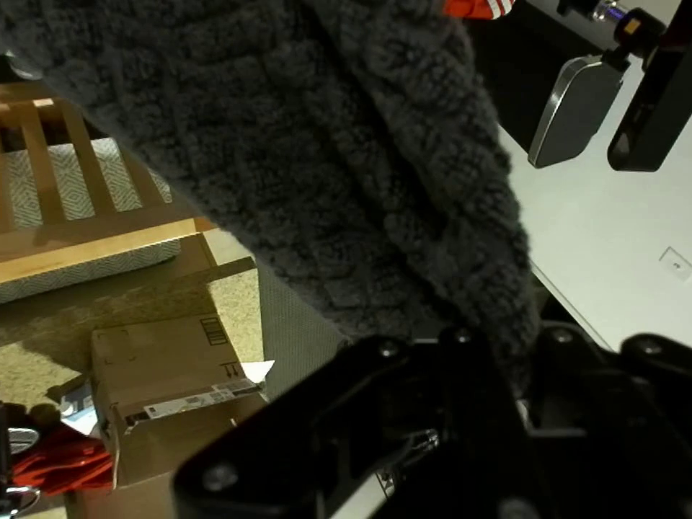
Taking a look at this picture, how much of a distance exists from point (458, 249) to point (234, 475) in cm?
7.7

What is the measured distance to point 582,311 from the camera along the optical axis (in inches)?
84.18

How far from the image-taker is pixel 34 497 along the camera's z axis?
3.724ft

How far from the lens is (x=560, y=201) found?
2.147m

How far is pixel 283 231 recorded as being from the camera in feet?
0.519

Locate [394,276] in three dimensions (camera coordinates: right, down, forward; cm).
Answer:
(1.4, 0.5, 15.4)

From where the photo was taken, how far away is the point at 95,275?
3.930ft

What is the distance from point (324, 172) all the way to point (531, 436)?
0.303 ft

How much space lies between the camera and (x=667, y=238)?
1.747 m

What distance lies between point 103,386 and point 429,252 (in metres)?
0.991

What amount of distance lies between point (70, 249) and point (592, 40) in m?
1.727

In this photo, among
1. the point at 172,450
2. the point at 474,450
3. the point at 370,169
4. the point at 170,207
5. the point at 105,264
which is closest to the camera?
the point at 474,450

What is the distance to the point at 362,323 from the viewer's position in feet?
0.527

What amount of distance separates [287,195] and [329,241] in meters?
0.018

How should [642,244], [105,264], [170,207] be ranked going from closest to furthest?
[170,207], [105,264], [642,244]

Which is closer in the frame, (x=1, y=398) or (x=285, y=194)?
(x=285, y=194)

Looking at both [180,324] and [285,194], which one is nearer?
[285,194]

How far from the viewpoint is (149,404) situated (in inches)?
37.84

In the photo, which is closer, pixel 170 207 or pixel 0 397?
pixel 170 207

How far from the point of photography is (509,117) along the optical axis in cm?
192.5

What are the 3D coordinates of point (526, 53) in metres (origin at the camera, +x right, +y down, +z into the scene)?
(0.626, -0.714, 1.792)

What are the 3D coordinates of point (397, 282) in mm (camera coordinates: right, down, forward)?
(15, 7, 154)
